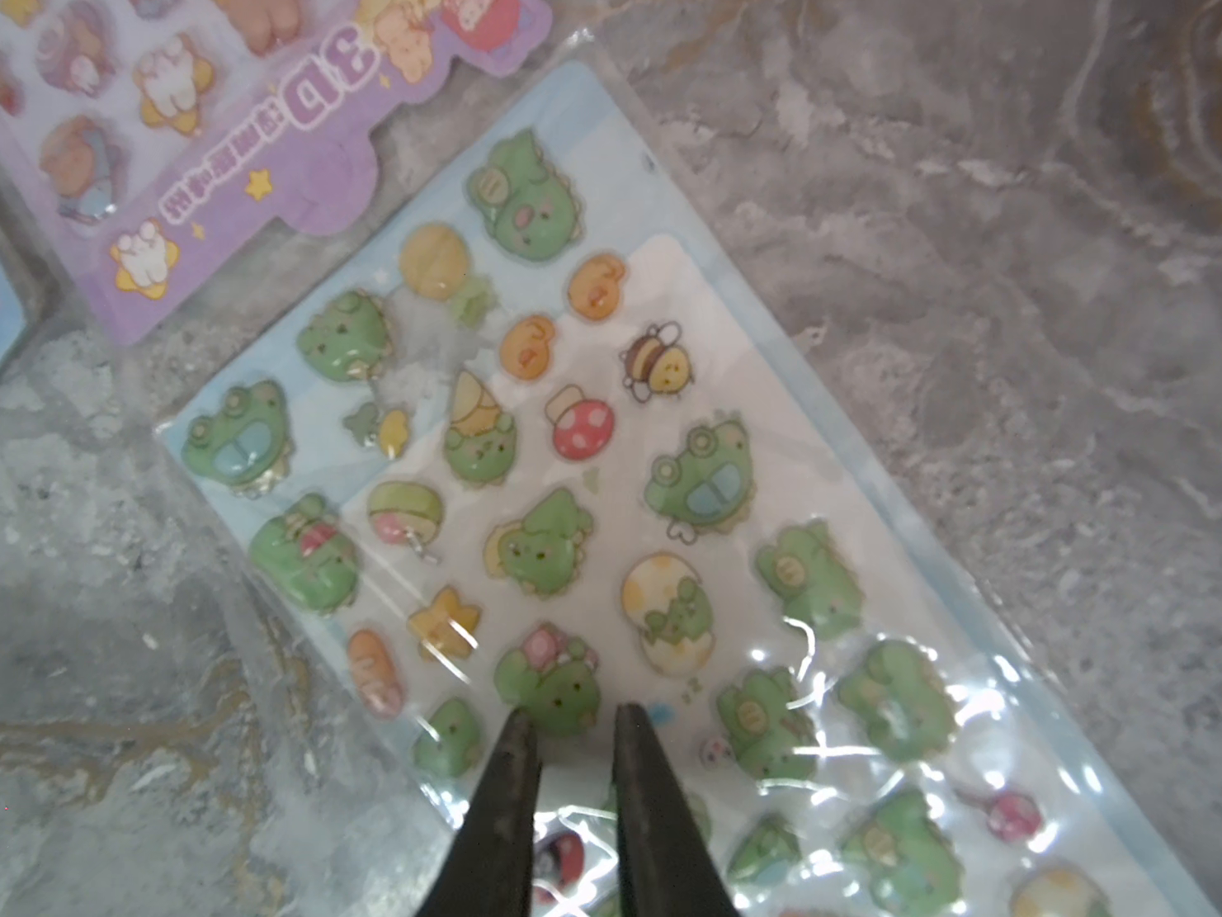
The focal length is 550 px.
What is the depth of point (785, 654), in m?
0.097
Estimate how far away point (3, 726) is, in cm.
11.1
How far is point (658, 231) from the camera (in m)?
0.095
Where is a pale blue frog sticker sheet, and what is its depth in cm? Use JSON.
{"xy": [637, 522], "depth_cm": 9.8}
